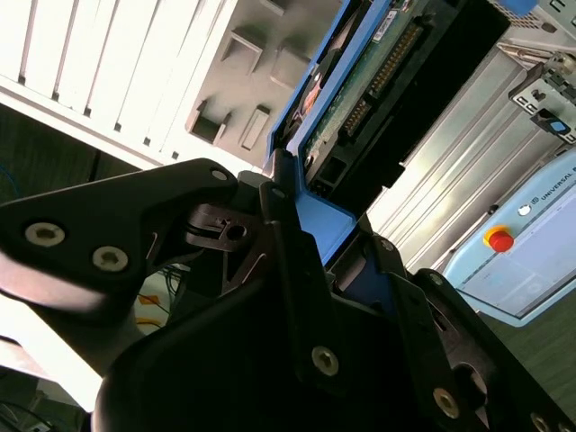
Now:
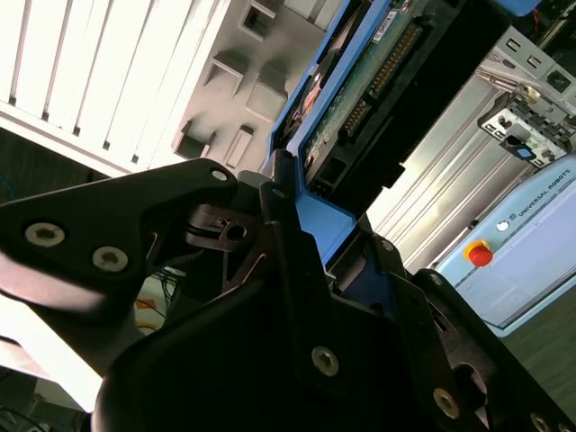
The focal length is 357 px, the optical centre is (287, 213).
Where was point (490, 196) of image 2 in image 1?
[510, 181]
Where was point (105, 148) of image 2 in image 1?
[117, 129]
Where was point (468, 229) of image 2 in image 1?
[487, 214]
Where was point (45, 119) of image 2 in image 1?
[55, 99]
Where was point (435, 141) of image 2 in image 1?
[455, 123]
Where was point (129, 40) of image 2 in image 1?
[143, 15]
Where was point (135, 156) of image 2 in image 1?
[147, 138]
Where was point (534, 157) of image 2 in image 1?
[567, 131]
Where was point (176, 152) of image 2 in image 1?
[191, 132]
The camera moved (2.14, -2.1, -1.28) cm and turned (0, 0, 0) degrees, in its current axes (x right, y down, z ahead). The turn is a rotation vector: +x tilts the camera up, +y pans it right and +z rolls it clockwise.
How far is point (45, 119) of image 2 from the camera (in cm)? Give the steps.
Match in image 1: (55, 99)
Lens distortion: small
Without the rotation = (55, 99) rotated by (0, 0, 0) degrees = (55, 99)
Parallax in y = 99 - 119 = -20 px
Pixels from centre = 99 - 213 = -114 px
Depth = (focal length × move down - pixels from centre × move ahead) / parallax = (357 × (-2.1) - (-114) × (-1.28)) / (-20) = (-749.7 - 145.92) / (-20) = -895.62 / (-20) = 44.8 cm
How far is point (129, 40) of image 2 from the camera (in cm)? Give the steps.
Match in image 1: (143, 15)
Lens distortion: small
Without the rotation = (143, 15) rotated by (0, 0, 0) degrees = (143, 15)
Parallax in y = 15 - 40 = -25 px
Pixels from centre = 15 - 213 = -198 px
Depth = (focal length × move down - pixels from centre × move ahead) / parallax = (357 × (-2.1) - (-198) × (-1.28)) / (-25) = (-749.7 - 253.44) / (-25) = -1003.14 / (-25) = 40.1 cm
